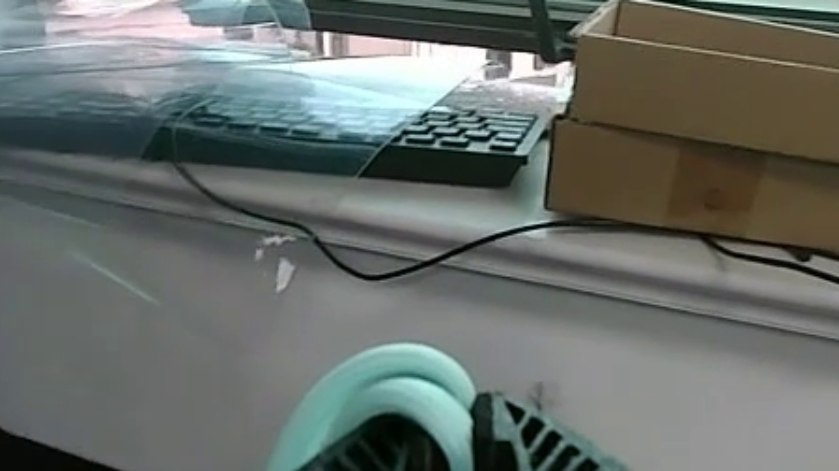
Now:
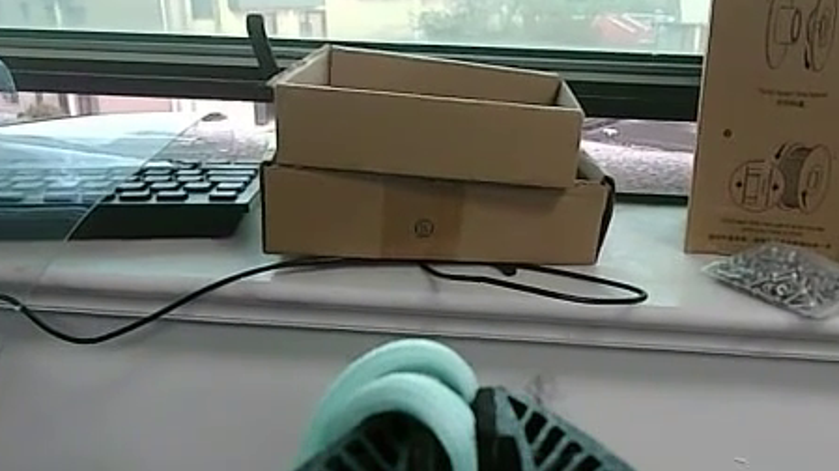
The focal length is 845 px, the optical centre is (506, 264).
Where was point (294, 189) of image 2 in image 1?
[584, 146]
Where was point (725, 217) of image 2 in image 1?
out of view
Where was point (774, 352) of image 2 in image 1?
out of view
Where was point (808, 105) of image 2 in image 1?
out of view
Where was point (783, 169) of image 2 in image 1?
out of view
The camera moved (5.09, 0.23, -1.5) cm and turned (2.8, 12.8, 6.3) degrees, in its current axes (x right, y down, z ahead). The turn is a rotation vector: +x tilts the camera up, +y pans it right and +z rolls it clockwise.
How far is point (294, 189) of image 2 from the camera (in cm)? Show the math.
Match in image 1: (584, 146)
Lens distortion: small
Corrected for the turn = (584, 146) rotated by (-2.8, -12.8, -6.3) degrees = (384, 190)
Disparity in x = 384 - 294 = 90 px
Pixels from centre = 384 - 506 = -122 px
Depth = (focal length · move right - pixels from centre · move ahead) / disparity = (845 · 5.09 - (-122) · (-1.5)) / 90 = (4301.05 - 183) / 90 = 4118.05 / 90 = 45.8 cm
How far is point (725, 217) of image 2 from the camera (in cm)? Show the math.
Match in image 1: out of view, so can't triangulate
Estimated depth ≈ 48.3 cm
